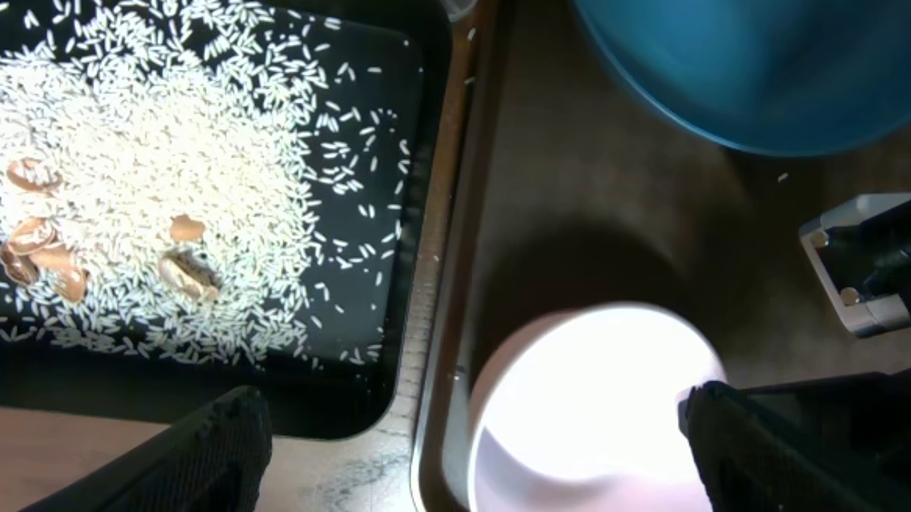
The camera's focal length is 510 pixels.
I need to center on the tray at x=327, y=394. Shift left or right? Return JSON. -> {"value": "left"}
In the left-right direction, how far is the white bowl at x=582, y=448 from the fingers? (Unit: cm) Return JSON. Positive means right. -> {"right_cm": 5.3}
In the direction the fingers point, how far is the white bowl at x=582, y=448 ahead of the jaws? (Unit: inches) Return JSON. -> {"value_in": 4.2}
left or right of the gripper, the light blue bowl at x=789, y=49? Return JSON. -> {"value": "right"}
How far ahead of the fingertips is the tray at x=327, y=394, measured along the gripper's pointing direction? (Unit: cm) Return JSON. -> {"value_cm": 10.8}
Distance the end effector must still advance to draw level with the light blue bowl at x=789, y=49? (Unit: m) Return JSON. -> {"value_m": 0.199}
